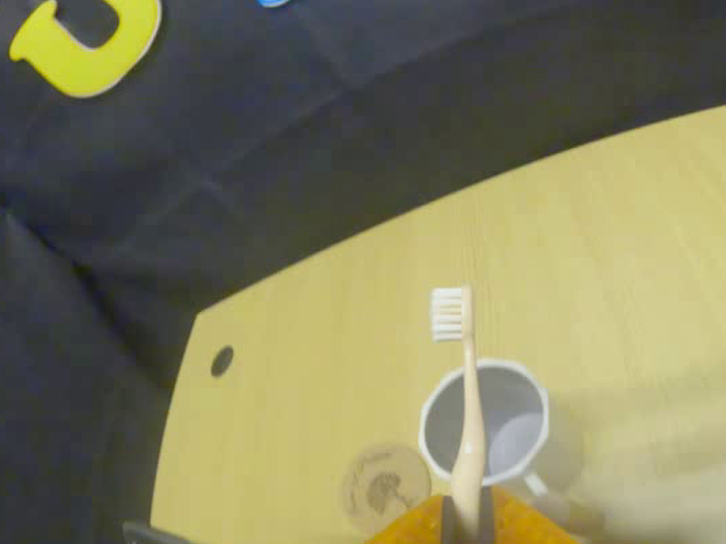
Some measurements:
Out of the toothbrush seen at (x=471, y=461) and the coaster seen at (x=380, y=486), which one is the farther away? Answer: The coaster.
